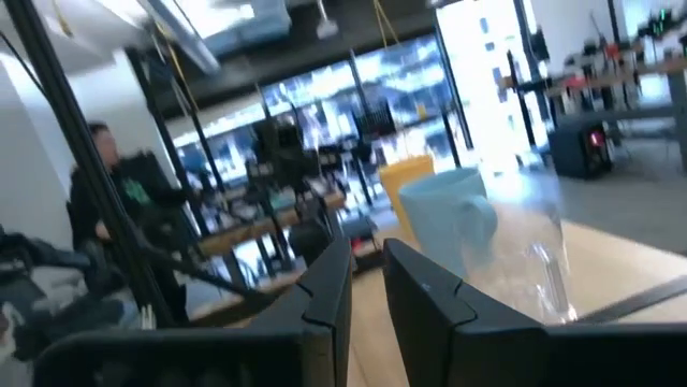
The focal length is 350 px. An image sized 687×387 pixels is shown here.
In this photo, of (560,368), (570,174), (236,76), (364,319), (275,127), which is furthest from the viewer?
(236,76)

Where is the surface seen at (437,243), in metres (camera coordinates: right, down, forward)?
(0.097, 0.051, 0.352)

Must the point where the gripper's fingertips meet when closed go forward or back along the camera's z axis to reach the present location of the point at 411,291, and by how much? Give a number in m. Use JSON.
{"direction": "back", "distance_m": 0.028}

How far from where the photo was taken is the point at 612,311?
244 mm

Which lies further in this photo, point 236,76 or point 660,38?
point 236,76

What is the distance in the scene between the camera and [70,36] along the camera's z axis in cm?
311.0

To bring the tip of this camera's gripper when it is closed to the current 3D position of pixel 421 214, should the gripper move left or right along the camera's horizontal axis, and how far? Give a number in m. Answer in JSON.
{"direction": "right", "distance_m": 0.069}

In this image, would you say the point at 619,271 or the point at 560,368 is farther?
the point at 619,271

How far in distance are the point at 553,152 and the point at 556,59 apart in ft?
4.645

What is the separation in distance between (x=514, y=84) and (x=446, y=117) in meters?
1.008

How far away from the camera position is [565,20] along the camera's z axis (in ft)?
13.971

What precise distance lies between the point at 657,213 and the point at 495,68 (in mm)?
2911

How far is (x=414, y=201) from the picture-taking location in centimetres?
34.5

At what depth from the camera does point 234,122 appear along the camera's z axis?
4452mm

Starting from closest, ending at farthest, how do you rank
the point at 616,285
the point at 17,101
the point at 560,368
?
the point at 560,368 → the point at 616,285 → the point at 17,101

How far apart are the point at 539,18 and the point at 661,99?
1801mm

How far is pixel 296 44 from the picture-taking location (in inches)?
175.87

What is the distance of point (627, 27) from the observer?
12.851 ft

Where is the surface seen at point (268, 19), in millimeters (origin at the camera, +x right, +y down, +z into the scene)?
(-839, -2014, 4041)

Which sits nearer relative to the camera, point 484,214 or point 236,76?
point 484,214

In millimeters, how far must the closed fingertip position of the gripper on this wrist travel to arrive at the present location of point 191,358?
79

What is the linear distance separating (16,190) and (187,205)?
2152mm

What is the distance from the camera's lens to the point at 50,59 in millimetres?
641

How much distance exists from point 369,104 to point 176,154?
7.931 ft

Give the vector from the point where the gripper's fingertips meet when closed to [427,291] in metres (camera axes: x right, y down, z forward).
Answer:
(0.008, 0.002, -0.037)

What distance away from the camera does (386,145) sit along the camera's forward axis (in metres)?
4.616

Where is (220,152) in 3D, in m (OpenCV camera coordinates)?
(-1.500, -0.510, 4.342)
